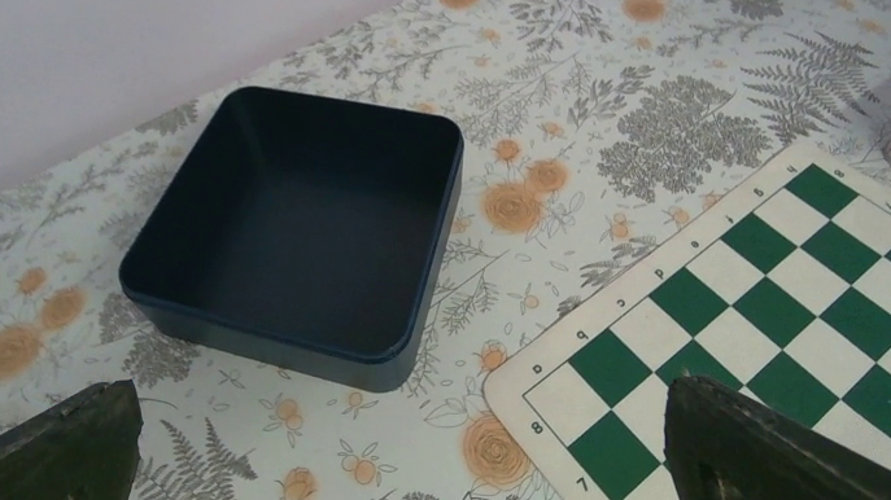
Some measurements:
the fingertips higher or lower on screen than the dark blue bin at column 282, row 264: lower
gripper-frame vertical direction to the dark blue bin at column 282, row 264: down
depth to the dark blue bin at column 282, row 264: 40.4 centimeters
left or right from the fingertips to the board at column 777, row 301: right
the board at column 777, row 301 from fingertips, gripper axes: right 24.8 centimeters, down 13.6 centimeters, forward 23.4 centimeters
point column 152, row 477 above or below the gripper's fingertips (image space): below
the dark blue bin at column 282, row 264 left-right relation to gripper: left
